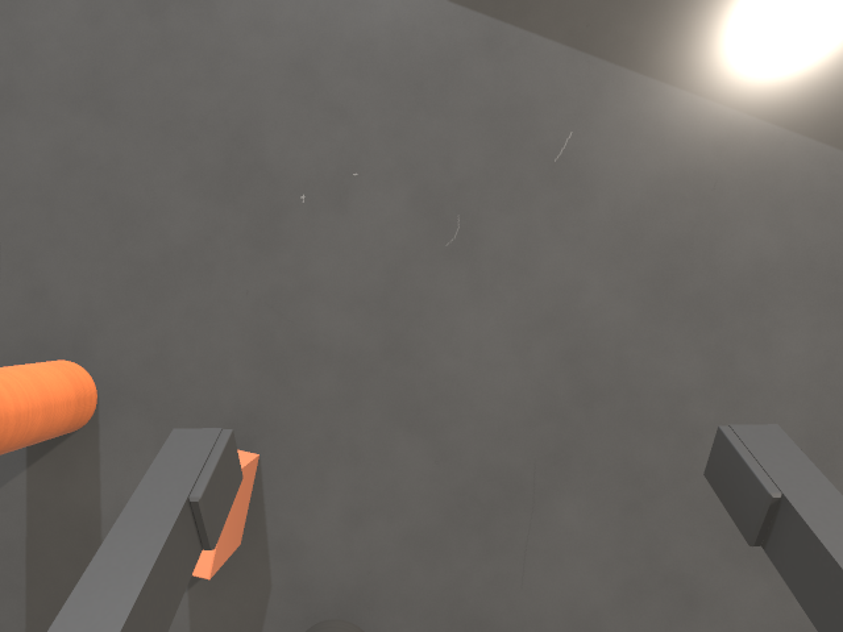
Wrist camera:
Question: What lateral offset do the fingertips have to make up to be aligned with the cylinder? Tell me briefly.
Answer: Maybe 7.4 inches to the left.

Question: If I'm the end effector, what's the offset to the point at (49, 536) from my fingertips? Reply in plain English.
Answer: 8.5 inches to the left, 6.8 inches down and 5.0 inches forward from the fingertips.

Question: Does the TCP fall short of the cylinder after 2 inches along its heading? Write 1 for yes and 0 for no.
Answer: 1

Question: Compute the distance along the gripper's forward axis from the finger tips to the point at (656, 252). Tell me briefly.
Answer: 7.4 inches forward.

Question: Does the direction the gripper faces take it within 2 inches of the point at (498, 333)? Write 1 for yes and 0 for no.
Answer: 0

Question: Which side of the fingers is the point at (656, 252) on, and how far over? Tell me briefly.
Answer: Roughly 4.5 inches to the right.

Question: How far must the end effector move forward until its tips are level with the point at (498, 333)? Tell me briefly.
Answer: 6.7 inches along the approach axis.

